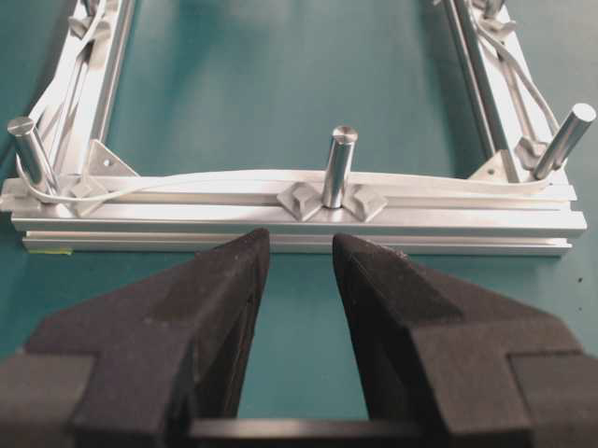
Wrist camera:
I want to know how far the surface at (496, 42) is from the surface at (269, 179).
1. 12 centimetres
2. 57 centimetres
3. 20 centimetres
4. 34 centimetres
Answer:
3. 20 centimetres
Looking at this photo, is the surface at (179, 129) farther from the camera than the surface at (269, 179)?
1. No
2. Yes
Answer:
2. Yes
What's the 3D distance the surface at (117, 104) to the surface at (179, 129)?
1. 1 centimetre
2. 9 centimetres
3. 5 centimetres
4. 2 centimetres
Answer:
3. 5 centimetres
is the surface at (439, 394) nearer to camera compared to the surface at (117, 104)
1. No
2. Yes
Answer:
2. Yes
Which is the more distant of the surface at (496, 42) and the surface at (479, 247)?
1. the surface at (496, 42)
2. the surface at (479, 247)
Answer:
1. the surface at (496, 42)
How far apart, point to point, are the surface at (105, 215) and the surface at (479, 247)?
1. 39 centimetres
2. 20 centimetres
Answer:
2. 20 centimetres
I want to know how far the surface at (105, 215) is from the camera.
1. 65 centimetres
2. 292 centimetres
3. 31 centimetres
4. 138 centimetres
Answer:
3. 31 centimetres
